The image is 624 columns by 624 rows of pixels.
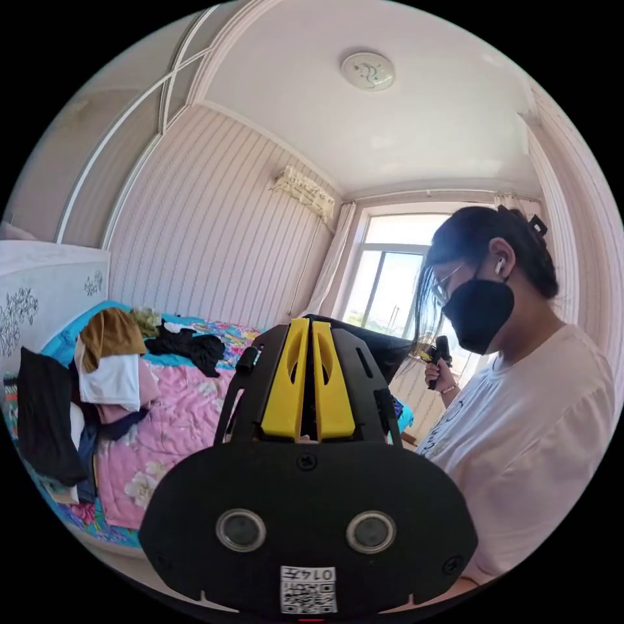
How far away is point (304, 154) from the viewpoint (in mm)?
1696

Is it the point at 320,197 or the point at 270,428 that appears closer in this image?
the point at 270,428

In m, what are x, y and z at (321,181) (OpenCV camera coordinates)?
(0.098, -1.881, 2.098)

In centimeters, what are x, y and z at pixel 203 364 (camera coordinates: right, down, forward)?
(-63.8, 27.0, 92.2)

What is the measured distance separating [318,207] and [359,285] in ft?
3.87

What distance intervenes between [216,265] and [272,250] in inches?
26.97

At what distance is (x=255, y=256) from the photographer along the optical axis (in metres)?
1.94

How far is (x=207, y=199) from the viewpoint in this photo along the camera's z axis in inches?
54.16

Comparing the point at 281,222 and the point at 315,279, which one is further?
the point at 315,279

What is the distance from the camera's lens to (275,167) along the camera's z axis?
165.9 centimetres

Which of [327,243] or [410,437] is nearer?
[410,437]

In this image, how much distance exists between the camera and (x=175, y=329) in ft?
3.75

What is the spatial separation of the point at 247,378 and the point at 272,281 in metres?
2.21

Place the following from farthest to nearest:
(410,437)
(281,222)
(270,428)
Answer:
(281,222) > (410,437) > (270,428)

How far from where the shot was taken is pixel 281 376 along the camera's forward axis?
3.10 inches

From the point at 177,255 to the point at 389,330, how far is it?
2.43 m

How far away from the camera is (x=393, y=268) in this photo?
2.14 meters

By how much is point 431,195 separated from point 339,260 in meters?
1.48

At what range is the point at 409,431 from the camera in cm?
151.8

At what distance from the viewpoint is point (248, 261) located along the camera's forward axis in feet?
6.27

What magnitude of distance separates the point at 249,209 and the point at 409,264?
1958mm

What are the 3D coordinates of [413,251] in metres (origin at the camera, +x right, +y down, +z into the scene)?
(1.237, -0.831, 1.988)

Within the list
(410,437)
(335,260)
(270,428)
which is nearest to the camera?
(270,428)
